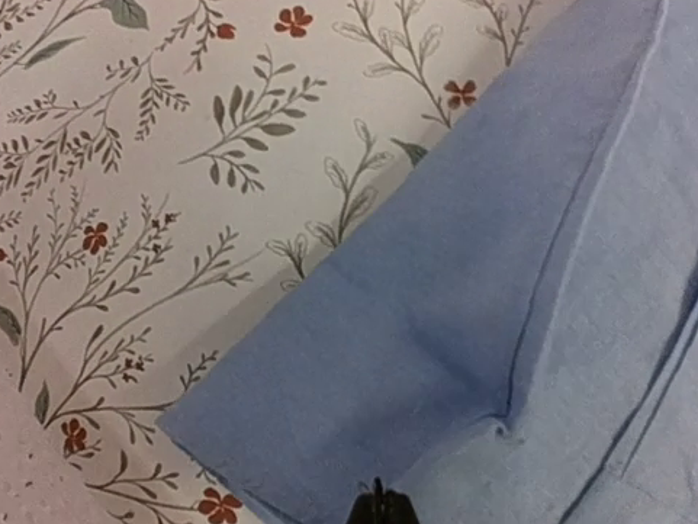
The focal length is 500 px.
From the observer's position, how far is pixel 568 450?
159 mm

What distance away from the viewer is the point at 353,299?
16.9 centimetres

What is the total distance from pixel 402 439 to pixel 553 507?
2.51 inches

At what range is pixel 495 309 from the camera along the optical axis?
167 millimetres

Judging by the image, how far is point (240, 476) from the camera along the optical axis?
0.513 ft

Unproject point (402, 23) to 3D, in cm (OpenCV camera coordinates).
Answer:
(2.2, -10.0, 19.1)

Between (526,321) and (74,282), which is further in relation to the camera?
(74,282)

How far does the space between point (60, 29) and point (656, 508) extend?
356mm

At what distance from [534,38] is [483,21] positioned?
23mm

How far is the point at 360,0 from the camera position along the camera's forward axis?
0.194 meters

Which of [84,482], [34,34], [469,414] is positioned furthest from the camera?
[34,34]

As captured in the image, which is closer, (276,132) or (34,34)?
(276,132)

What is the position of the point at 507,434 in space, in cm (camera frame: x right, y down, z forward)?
(5.6, 6.2, 16.2)

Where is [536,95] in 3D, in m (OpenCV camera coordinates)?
(0.070, -0.064, 0.171)

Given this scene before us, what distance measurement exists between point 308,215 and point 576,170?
0.103 meters

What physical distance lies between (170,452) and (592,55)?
0.237 meters

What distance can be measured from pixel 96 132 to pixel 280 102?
90 mm

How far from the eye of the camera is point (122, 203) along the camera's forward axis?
0.653ft

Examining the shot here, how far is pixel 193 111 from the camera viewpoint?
0.652 feet

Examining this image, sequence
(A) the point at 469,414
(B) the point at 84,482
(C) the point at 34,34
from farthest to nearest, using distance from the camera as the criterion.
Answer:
(C) the point at 34,34, (B) the point at 84,482, (A) the point at 469,414

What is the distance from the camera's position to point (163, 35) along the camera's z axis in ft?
0.672

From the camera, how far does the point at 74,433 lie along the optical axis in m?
0.194

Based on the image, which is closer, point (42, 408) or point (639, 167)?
point (639, 167)
